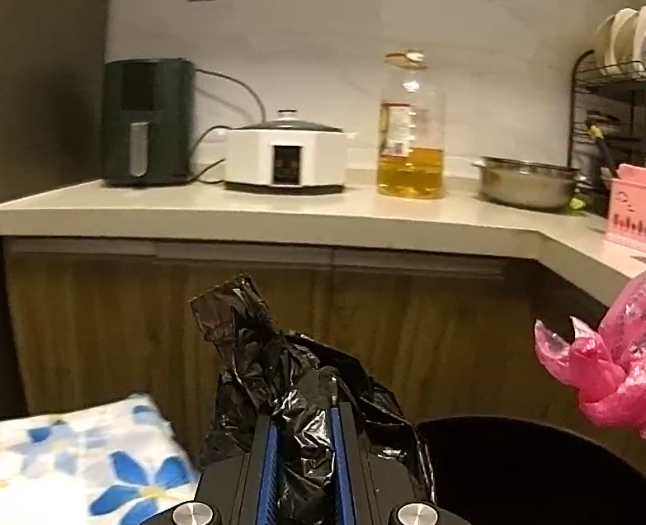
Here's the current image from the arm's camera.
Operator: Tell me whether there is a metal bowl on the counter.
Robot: Yes, there is.
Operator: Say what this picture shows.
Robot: A gripper holds a crumpled black plastic bag in front of a kitchen counter with appliances and a bottle of yellow liquid on it.
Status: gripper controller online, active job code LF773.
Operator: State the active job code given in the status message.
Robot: LF773
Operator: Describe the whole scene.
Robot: A pale kitchen counter with wood-look cabinets below holds a dark appliance, a white cooker, a bottle of yellow liquid and a metal bowl. In front, a gripper grasps a crumpled black plastic bag next to a round black opening. A floral cloth-like item lies at the lower left, and a pink plastic bag is at the right.
Operator: Need to know how much deeper the spot at <162, 295> is than the black trash bin at <550, 473>. Reply in plain English.
Robot: By about 48.6 cm.
Operator: Which lies at the greater depth: the spot at <160, 35> or the crumpled black plastic bag at <288, 382>? Reply in plain English.
Robot: The spot at <160, 35> is the more distant one.
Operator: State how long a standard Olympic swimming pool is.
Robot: A standard Olympic swimming pool is 50 metres long.
